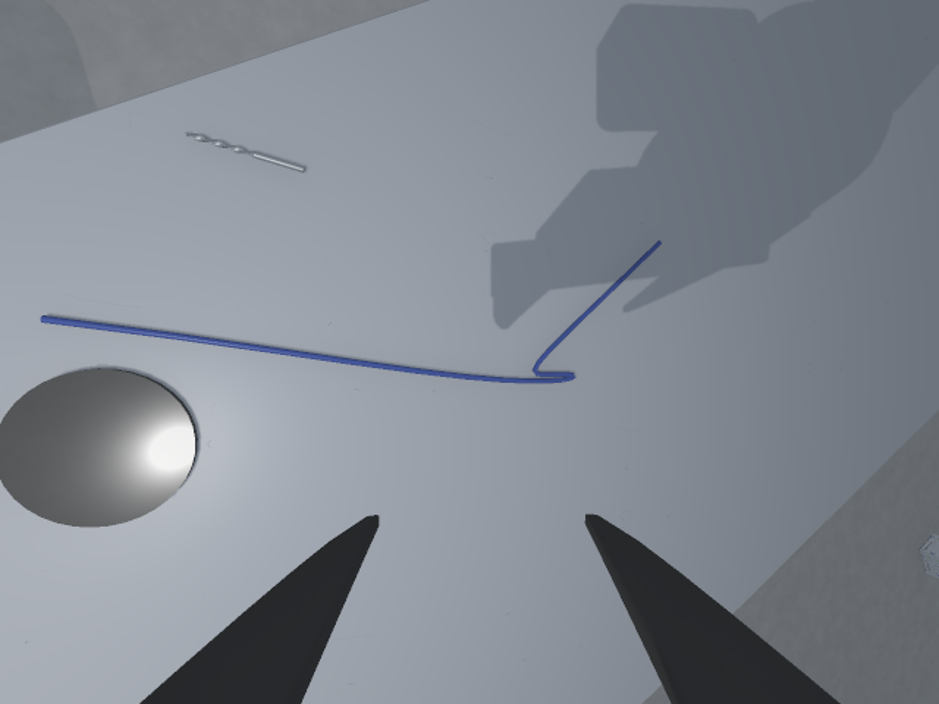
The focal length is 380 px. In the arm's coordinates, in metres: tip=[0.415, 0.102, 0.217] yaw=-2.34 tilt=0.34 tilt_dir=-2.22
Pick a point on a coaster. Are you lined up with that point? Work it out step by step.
Coaster: pixel (96, 448)
Going straight down, the gripper lands at: (404, 409)
Error right in the picture ≈ -0.171 m
Error up in the picture ≈ -0.006 m
Picture right, in the arm's axes = (cos(yaw), sin(yaw)) = (cos(-2.34), sin(-2.34)) = (-0.696, -0.718)
Picture up, in the arm's axes = (-sin(yaw), cos(yaw)) = (0.718, -0.696)
Move = error right × picture right + error up × picture up = -0.171 × (-0.696, -0.718) + (-0.006) × (0.718, -0.696) = (0.115, 0.127) m
Target = tip + move = (0.415, 0.102) + (0.115, 0.127) = (0.530, 0.229) m
Distance to move = √(0.115² + 0.127²) = 0.171 m
Lined up (within 0.02 m)? 0.171 ≥ 0.02, so no
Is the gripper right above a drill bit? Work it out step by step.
Drill bit: pixel (250, 153)
Going straight down, the gripper lands at: (404, 409)
Error right in the picture ≈ -0.087 m
Error up in the picture ≈ 0.162 m
Picture right, in the arm's axes = (cos(yaw), sin(yaw)) = (cos(-2.34), sin(-2.34)) = (-0.696, -0.718)
Picture up, in the arm's axes = (-sin(yaw), cos(yaw)) = (0.718, -0.696)
Move = error right × picture right + error up × picture up = -0.087 × (-0.696, -0.718) + 0.162 × (0.718, -0.696) = (0.177, -0.050) m
Target = tip + move = (0.415, 0.102) + (0.177, -0.050) = (0.592, 0.052) m
Distance to move = √(0.177² + (-0.050)²) = 0.184 m
Lined up (within 0.02 m)? 0.184 ≥ 0.02, so no
